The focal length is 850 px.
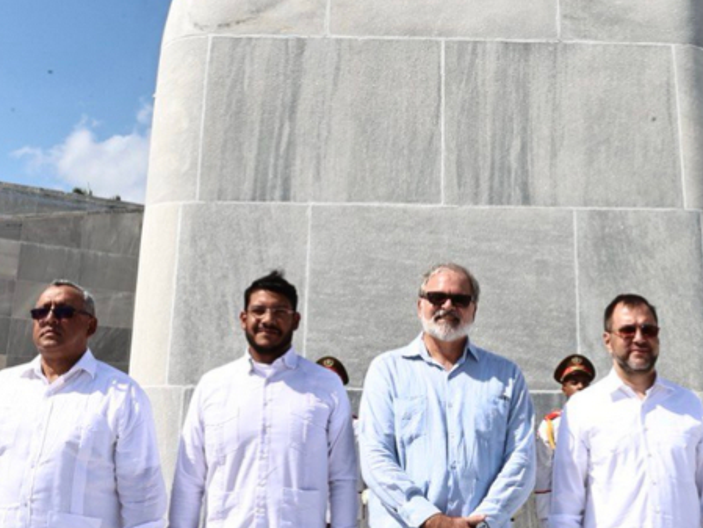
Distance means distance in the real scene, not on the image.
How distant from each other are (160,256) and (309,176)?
1140 millimetres

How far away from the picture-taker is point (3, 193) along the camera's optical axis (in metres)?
20.9

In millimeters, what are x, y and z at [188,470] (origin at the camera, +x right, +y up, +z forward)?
(-607, -778, 3212)

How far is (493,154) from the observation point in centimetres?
586

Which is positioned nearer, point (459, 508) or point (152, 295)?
point (459, 508)

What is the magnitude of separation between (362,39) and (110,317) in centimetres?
1084

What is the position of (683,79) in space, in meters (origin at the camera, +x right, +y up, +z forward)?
(2.36, 1.31, 5.91)

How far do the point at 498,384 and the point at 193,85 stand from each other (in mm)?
3913

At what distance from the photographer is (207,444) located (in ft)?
10.5

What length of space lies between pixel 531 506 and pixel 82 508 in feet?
10.5

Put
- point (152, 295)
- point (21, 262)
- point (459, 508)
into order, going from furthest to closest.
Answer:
point (21, 262) > point (152, 295) > point (459, 508)

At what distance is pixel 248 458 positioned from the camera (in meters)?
3.12

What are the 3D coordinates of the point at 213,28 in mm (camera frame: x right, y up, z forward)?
(-953, 1643, 6191)

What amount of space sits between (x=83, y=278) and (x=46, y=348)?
13.2m

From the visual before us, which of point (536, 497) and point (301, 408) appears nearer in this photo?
point (301, 408)

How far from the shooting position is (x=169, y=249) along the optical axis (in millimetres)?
5846

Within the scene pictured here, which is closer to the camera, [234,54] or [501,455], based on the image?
[501,455]

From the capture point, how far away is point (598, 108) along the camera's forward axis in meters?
5.87

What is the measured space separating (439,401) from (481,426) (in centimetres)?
17

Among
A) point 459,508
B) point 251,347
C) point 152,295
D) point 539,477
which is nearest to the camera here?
point 459,508

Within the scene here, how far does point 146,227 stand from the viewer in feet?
19.9

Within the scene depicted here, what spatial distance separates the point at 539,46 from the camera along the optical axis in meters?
6.00

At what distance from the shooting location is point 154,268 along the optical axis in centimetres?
592
